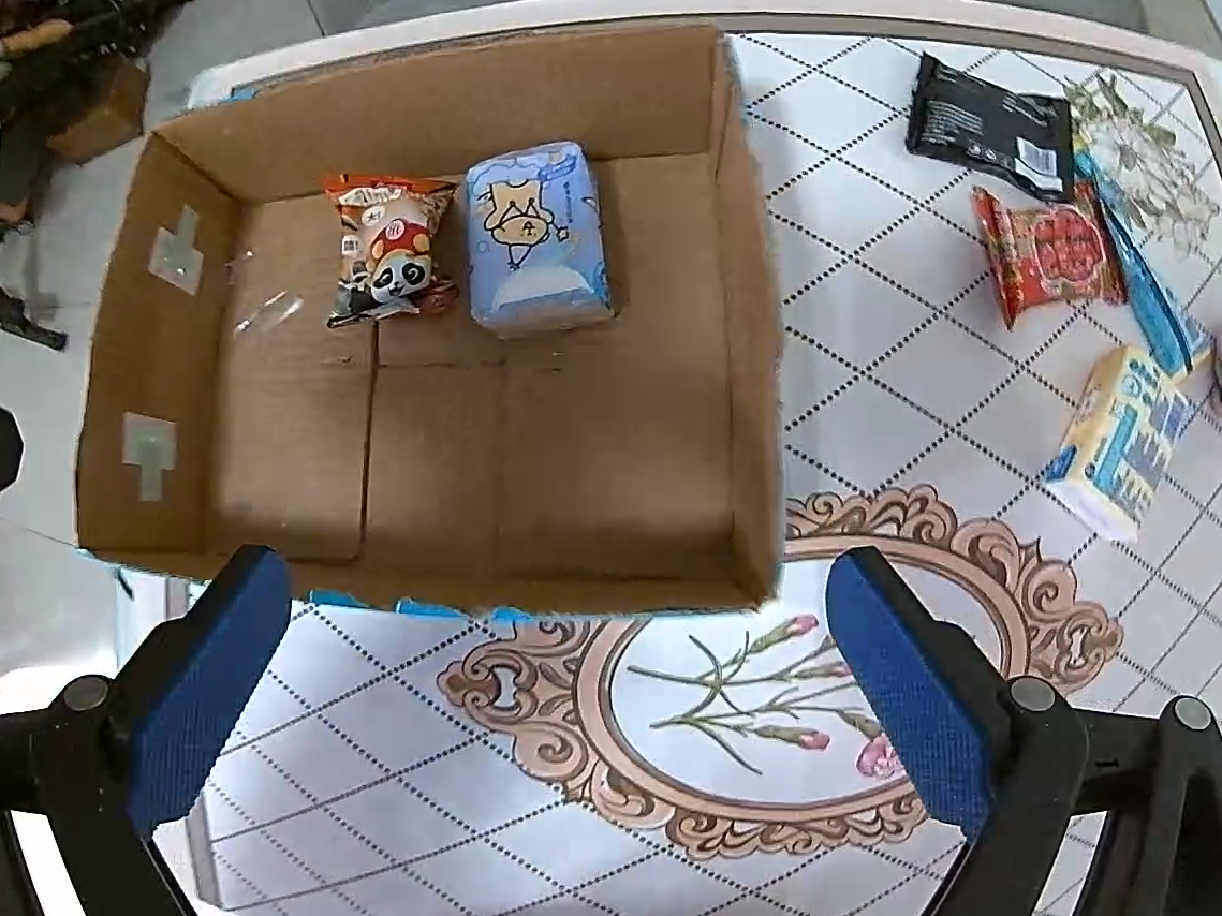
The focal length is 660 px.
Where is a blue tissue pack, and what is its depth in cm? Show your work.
Position in the image: (538, 237)
Opposite edges: (465, 247), (602, 231)
Size in pixels = sqrt((602 - 465)^2 + (247 - 231)^2) = 138 px
Physical size: about 7.3 cm
Depth = focal length * physical size / size in pixels = 660 * 7.3 / 138 = 34.9 cm
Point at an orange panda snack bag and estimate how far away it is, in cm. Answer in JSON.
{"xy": [391, 261], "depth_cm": 34.2}
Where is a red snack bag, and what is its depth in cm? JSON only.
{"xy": [1053, 253], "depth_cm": 29.6}
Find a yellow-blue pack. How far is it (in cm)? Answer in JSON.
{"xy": [1120, 436], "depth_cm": 25.1}
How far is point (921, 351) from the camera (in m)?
0.328
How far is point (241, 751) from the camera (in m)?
0.344
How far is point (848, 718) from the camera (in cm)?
29.2
